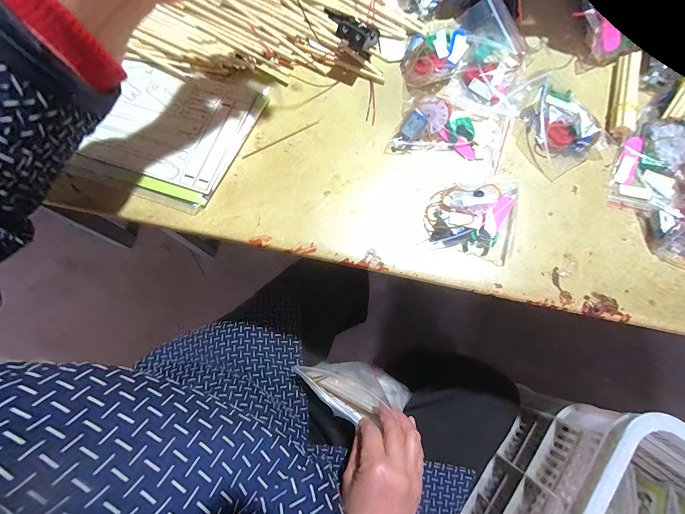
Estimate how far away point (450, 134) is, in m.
0.331
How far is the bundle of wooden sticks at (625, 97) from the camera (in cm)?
35.1
